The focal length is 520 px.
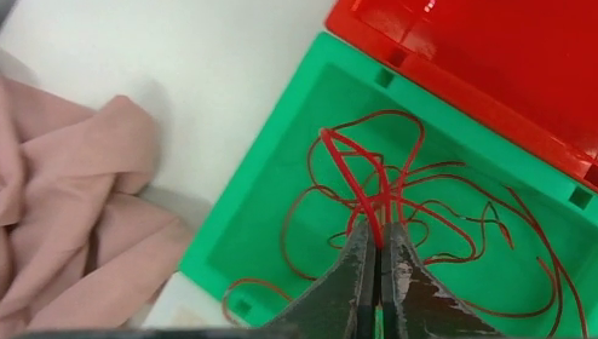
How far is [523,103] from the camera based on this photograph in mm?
256

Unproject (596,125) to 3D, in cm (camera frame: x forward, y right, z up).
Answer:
(24.4, 15.0, 2.2)

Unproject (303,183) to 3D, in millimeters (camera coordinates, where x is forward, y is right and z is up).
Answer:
(260, 3, -7)

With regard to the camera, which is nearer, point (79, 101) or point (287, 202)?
point (287, 202)

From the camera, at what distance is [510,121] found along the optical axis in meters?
0.188

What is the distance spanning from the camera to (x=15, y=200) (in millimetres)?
313

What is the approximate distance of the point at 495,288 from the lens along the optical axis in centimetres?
25.8

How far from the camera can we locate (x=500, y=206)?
0.846 ft

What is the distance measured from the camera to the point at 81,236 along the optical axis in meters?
0.302

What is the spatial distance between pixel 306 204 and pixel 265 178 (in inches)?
2.39

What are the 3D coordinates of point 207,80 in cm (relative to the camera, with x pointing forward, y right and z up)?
(32.5, -5.3, 5.3)

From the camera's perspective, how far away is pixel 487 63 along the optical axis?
10.39 inches

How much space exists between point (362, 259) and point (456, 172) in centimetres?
17.1

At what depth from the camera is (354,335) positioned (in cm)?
7.3

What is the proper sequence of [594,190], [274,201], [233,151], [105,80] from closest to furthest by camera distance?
[594,190]
[274,201]
[233,151]
[105,80]

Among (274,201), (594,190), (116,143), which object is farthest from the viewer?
(116,143)

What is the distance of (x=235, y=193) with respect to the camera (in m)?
0.228

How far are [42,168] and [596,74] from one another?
0.300 metres

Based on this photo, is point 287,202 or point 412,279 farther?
point 287,202

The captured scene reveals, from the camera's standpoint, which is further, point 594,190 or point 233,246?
point 233,246

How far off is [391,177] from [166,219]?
12.5 cm

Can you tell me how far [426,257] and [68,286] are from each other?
198 millimetres

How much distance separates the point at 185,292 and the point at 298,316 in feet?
0.527
